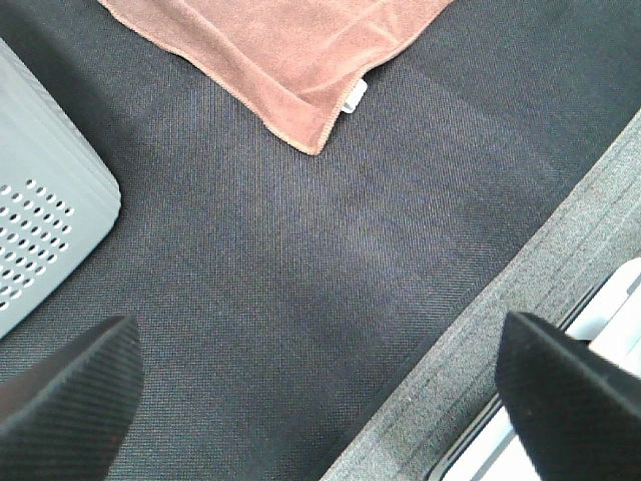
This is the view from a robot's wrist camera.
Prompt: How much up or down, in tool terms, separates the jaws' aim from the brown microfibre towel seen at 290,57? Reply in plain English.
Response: Nudge it 5.0 cm up.

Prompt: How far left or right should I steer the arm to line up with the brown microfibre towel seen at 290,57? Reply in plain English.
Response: Maybe 1.9 cm to the left.

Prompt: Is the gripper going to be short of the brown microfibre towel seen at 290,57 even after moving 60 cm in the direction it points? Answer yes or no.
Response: No.

